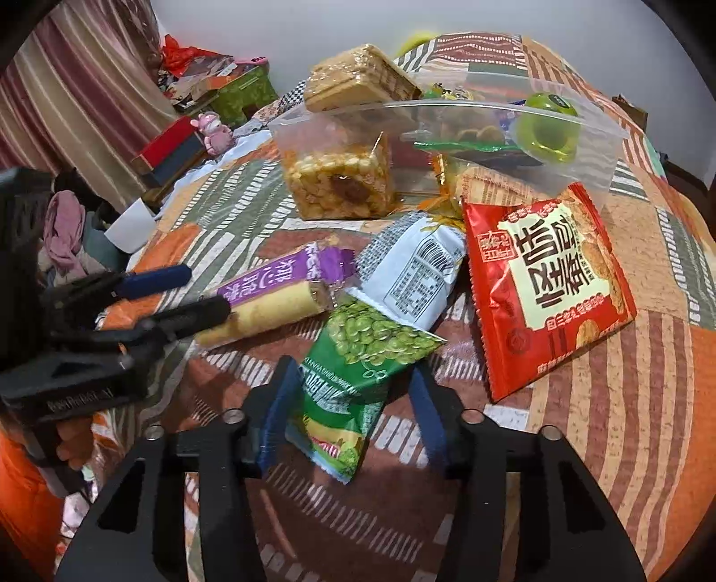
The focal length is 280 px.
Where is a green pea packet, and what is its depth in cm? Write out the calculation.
Location: (361, 348)
Opposite edges: (308, 353), (383, 405)
Span in pixels = sqrt((383 - 308)^2 + (405 - 353)^2) = 91 px
Physical span: about 3.9 cm
Depth = focal length * physical span / span in pixels = 280 * 3.9 / 91 = 12.0 cm
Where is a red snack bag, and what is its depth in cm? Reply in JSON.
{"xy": [550, 288], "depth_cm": 9.5}
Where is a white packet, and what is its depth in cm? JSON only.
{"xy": [408, 269], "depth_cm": 13.4}
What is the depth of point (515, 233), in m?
0.107
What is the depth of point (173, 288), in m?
0.171
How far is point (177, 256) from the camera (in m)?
0.248
